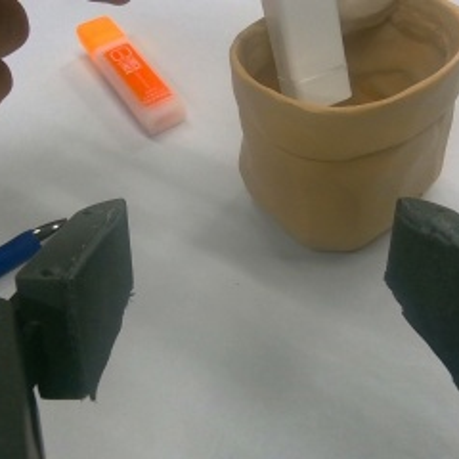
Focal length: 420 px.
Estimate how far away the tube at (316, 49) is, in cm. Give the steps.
True size ≈ 2.3 cm
Opposite edges: (274, 56), (342, 45)
Size in pixels = √((342 − 274)² + (56 − 45)²) = 69 px
Distance = focal length × true size ÷ size in pixels = 420 × 2.3 ÷ 69 = 14.0 cm
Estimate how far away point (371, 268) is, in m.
0.170
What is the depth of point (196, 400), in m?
0.147
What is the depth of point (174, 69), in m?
0.269
